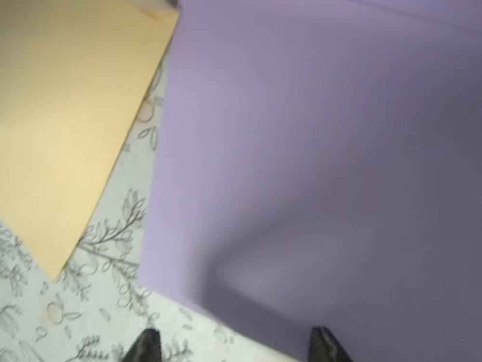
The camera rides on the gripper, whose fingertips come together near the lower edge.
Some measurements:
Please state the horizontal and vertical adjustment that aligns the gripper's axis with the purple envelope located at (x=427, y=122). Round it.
5 cm right, then 6 cm up
